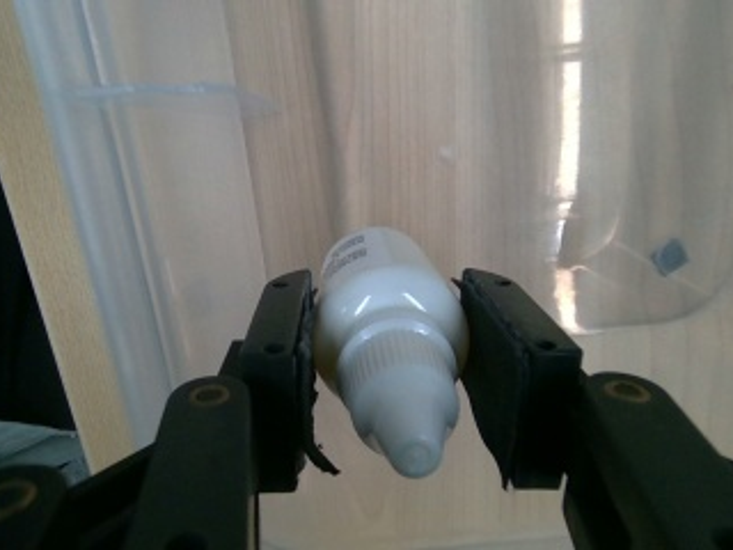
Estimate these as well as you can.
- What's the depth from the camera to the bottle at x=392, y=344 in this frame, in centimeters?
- It's about 7.9 cm away.
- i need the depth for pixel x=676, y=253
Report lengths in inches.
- Roughly 7.4 in from the viewpoint.
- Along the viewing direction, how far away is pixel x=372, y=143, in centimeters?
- Around 17.1 cm.
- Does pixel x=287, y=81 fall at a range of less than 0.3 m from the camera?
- yes
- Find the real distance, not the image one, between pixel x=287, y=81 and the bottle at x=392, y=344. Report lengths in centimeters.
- About 11.7 cm, straight-line.
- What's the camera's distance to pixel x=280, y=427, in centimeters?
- Its depth is about 7.4 cm.
